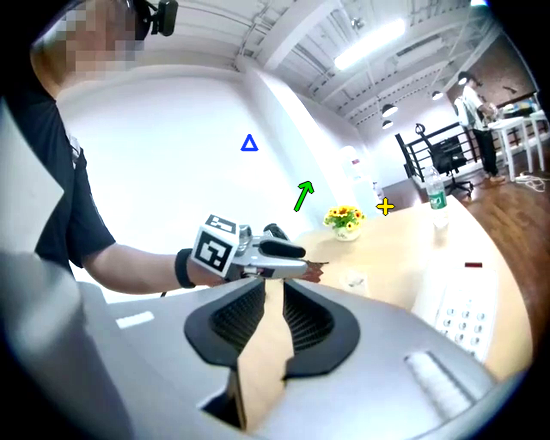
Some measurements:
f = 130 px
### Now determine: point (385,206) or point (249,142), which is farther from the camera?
Of the pair point (385,206) and point (249,142), the one farther out is point (385,206).

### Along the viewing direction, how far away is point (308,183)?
Point (308,183) is at a depth of 1157 millimetres.

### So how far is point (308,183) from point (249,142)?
The distance of point (308,183) from point (249,142) is about 629 millimetres.

